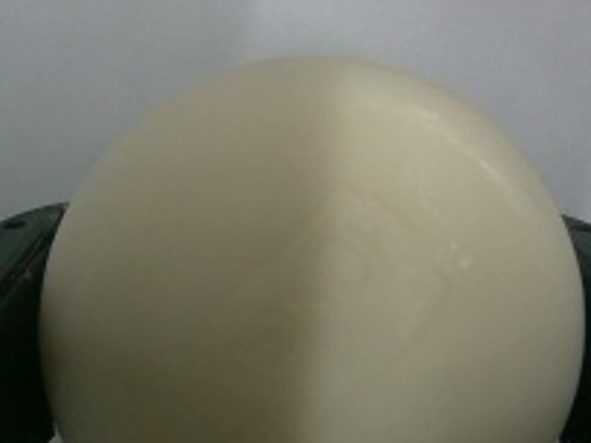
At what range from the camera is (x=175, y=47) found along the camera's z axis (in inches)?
4.15

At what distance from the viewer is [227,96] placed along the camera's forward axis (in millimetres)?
71

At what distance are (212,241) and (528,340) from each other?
3.7 cm

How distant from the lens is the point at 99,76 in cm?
10.5

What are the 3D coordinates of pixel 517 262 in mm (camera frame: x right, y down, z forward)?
(24, 5, 72)

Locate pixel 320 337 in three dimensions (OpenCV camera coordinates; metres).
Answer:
(0.002, 0.012, 0.068)

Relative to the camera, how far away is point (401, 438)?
0.228 feet

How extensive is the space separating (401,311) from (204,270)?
21mm

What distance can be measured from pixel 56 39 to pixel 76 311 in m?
0.055

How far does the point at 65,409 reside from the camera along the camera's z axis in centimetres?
7.4

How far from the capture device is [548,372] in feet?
0.245

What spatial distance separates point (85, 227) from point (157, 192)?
1.0 cm

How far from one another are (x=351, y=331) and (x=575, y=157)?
0.207ft

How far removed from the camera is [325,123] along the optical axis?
0.068 metres

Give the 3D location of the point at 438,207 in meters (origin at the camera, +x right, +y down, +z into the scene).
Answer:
(0.015, -0.002, 0.069)

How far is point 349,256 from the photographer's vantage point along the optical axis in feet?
0.220

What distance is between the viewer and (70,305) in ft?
0.235

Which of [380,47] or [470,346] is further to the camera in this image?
[380,47]

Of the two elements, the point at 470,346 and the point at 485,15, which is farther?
the point at 485,15

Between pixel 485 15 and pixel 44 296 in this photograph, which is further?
pixel 485 15
